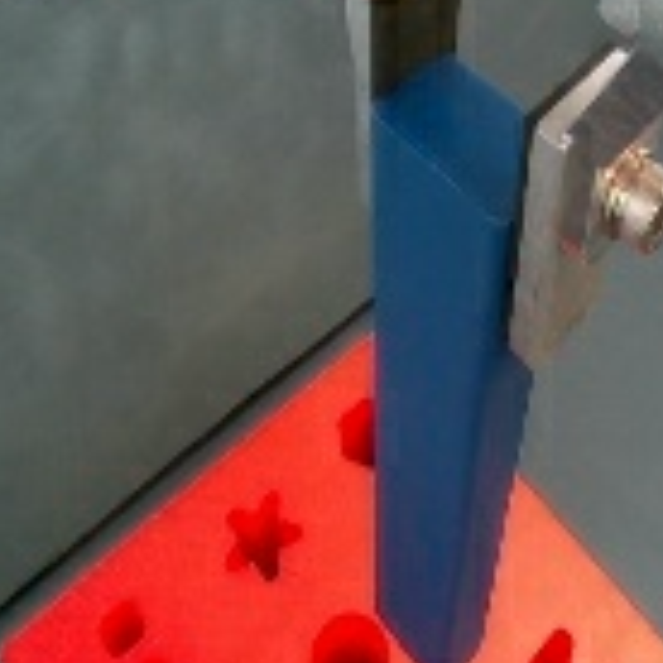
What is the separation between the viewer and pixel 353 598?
1.130 feet

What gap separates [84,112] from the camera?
425mm

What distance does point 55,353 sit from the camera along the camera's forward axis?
1.370ft

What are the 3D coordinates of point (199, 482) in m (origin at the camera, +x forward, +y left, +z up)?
(0.382, 0.065, -0.057)

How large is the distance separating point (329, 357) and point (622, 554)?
0.201 m

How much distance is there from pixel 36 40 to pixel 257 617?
25.1 cm

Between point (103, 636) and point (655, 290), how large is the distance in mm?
380

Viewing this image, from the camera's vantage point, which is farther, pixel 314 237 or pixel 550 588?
pixel 314 237

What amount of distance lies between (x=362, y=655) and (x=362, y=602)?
0.027m

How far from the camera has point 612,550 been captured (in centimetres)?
40.2

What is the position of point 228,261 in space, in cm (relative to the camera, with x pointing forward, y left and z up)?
(45.7, 5.9, 3.0)

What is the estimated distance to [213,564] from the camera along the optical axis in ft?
1.178

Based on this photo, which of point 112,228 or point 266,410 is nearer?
point 112,228

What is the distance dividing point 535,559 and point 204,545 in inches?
6.24

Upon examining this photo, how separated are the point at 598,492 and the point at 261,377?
207 mm

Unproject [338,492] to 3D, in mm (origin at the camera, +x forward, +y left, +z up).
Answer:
(374, -4, -60)

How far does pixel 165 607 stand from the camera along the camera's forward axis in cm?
35.0

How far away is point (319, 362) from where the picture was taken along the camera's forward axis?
1.587ft

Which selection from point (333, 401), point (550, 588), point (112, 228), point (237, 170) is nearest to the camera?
point (550, 588)

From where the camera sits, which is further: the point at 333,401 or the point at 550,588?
the point at 333,401

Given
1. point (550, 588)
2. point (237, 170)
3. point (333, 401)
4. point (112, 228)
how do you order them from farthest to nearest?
point (237, 170) > point (112, 228) > point (333, 401) > point (550, 588)

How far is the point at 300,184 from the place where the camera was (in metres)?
0.477

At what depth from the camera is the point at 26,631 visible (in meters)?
0.350
